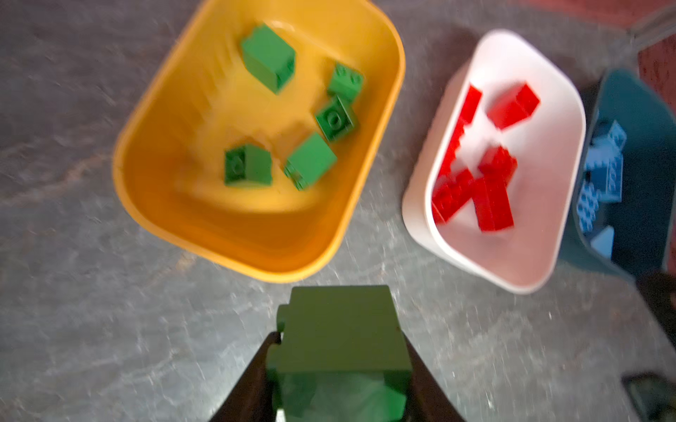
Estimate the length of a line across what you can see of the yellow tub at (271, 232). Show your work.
Real size: about 16.7 cm
Opposite edges: (155, 77), (371, 163)
Size in pixels = sqrt((371 - 155)^2 + (163 - 77)^2) = 232 px
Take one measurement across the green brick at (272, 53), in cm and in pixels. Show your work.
Real size: about 4.3 cm
Opposite edges: (253, 75), (284, 41)
Size in pixels = sqrt((284 - 253)^2 + (75 - 41)^2) = 46 px
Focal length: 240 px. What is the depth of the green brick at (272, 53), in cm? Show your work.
Depth = focal length * real size / size in pixels = 240 * 4.3 / 46 = 22.4 cm
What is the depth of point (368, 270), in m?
0.260
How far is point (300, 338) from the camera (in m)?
0.076
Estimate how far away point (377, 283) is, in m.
0.262
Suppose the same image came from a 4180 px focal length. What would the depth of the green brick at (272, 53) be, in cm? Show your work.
Depth = focal length * real size / size in pixels = 4180 * 4.3 / 46 = 390.7 cm
